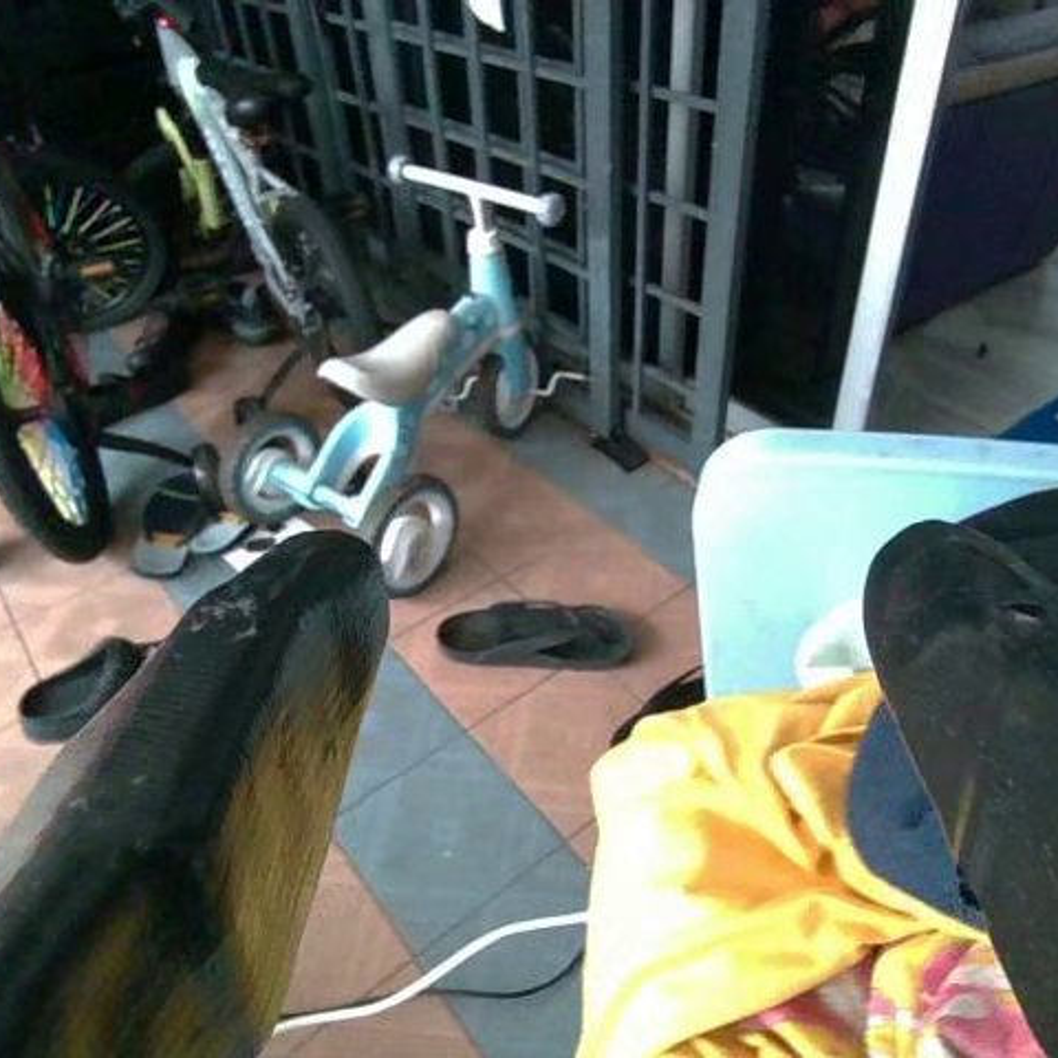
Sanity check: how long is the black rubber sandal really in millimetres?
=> I make the black rubber sandal about 250 millimetres.
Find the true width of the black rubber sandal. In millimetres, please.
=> Looks like 79 millimetres.
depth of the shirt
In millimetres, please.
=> The depth is 245 millimetres.
